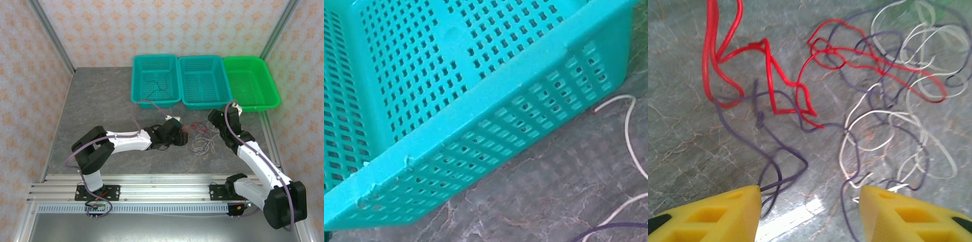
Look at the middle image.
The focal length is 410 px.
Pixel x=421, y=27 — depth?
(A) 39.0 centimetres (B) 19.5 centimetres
A
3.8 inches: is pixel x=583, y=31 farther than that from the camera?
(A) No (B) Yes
B
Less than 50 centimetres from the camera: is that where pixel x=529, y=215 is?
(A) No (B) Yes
B
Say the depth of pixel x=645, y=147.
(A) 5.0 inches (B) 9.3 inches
B
